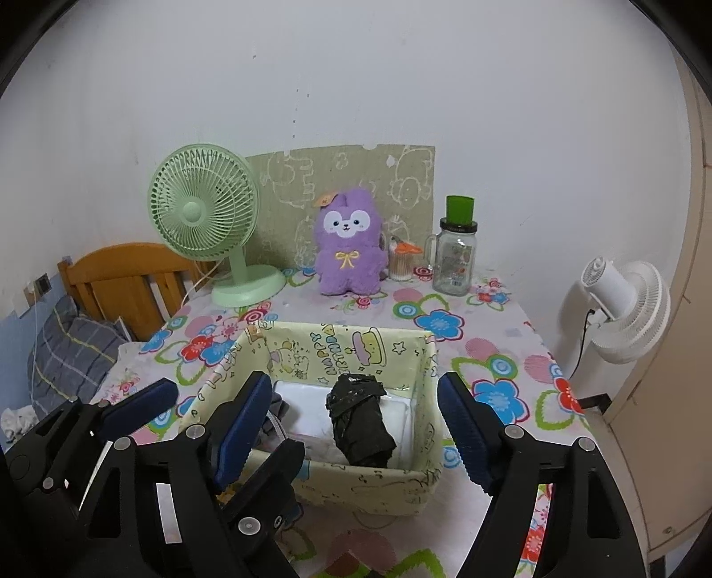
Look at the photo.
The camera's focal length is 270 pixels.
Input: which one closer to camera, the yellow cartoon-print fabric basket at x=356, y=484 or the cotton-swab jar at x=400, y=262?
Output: yellow cartoon-print fabric basket
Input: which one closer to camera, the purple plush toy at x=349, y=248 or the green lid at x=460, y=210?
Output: green lid
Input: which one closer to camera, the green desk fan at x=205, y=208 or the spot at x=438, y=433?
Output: spot at x=438, y=433
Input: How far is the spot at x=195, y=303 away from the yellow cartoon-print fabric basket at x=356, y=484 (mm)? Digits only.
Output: 540
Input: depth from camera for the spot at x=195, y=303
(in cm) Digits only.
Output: 53.6
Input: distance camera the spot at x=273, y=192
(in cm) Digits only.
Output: 57.2
